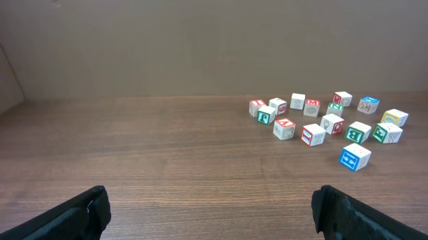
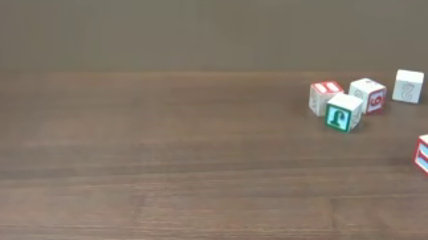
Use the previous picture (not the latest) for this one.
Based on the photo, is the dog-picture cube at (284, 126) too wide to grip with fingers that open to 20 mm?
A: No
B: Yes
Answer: B
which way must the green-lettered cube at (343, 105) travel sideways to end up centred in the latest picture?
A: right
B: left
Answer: B
